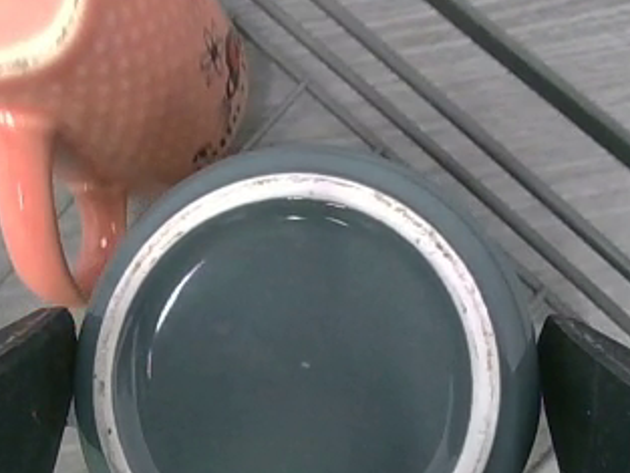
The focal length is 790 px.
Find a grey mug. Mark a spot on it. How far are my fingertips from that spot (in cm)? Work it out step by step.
Where the fingertips would meet: pixel (306, 338), depth ≈ 14.9 cm
Grey mug: pixel (308, 385), depth ≈ 13.7 cm
Ahead = object depth − fingertip depth = 13.7 − 14.9 = -1.2 cm
Right of the fingertips ≈ 0.1 cm
Down from the fingertips ≈ 0.7 cm
Straight-line distance = √(ahead² + right² + down²) = √((-1.2)² + 0.1² + 0.7²) = 1.4 cm
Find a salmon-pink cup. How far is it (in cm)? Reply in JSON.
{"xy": [57, 3], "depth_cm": 14.4}
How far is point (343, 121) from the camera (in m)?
0.250
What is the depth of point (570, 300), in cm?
23.5
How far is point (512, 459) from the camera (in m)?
0.131
